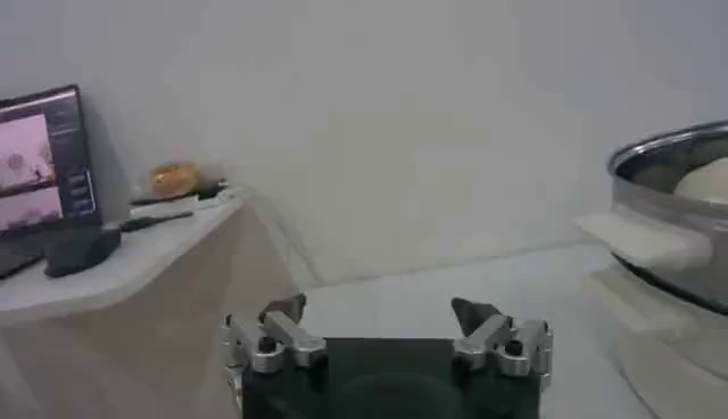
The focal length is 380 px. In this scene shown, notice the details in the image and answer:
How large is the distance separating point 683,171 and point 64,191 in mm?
911

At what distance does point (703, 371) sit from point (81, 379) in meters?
1.136

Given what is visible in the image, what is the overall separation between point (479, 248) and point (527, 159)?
0.573 feet

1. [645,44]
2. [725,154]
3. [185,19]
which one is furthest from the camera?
[185,19]

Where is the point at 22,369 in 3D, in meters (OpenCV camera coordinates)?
(-0.811, 0.380, 0.895)

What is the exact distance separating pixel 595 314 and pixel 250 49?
2.111 ft

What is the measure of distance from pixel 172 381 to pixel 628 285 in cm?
91.8

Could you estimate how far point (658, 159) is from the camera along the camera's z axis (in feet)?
1.237

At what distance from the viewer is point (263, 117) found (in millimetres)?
649

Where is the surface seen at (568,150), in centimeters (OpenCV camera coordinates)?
(33.8, -9.7, 61.1)

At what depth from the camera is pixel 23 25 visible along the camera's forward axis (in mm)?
649

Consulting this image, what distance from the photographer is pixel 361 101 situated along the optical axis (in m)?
0.623

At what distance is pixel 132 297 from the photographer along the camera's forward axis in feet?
2.604

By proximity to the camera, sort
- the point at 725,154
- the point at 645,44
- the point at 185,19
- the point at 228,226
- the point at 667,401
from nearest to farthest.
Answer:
1. the point at 667,401
2. the point at 725,154
3. the point at 645,44
4. the point at 185,19
5. the point at 228,226

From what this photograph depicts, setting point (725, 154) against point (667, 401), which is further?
point (725, 154)

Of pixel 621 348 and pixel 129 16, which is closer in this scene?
pixel 621 348

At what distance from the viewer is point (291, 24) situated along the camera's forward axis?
59.8cm

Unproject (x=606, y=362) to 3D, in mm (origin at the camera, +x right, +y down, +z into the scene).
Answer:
(270, 168, 410)

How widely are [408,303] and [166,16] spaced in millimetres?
619

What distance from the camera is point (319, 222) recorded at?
69.8 centimetres

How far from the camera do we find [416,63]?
59.5 centimetres

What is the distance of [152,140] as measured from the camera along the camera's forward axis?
68.5 cm

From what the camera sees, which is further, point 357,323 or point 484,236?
point 484,236
